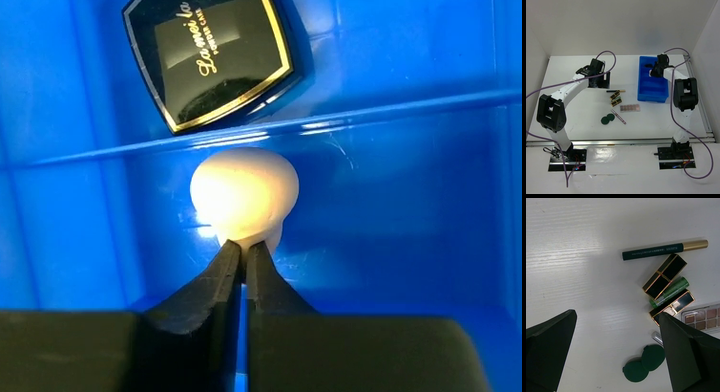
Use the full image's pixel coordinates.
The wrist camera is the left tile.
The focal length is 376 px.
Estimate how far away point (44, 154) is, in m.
0.158
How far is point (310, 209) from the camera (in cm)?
16.9
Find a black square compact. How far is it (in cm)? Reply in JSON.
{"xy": [211, 50], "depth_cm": 14.8}
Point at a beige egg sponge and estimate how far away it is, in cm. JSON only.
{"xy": [243, 194], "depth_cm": 12.8}
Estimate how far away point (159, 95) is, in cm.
16.0
